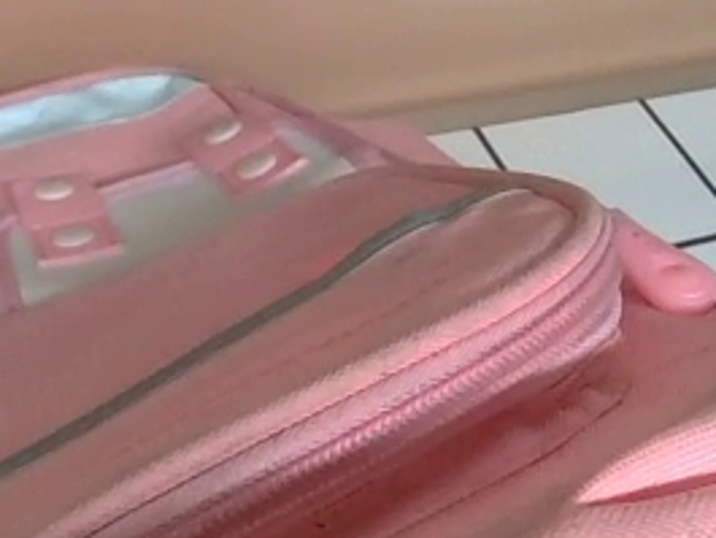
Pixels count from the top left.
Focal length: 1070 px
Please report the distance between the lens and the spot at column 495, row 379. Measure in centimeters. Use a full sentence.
The range from the camera to the spot at column 495, row 379 is 14 centimeters.
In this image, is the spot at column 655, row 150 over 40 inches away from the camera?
Nope
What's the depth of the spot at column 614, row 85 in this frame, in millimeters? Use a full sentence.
The spot at column 614, row 85 appears at a camera distance of 602 millimeters.
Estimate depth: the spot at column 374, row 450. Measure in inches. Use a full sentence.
The camera is separated from the spot at column 374, row 450 by 5 inches.
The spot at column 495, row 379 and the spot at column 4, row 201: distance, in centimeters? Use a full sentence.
Taking depth into account, the spot at column 495, row 379 and the spot at column 4, row 201 are 24 centimeters apart.
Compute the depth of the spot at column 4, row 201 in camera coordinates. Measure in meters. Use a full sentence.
From where the picture was taken, the spot at column 4, row 201 is about 0.33 meters away.
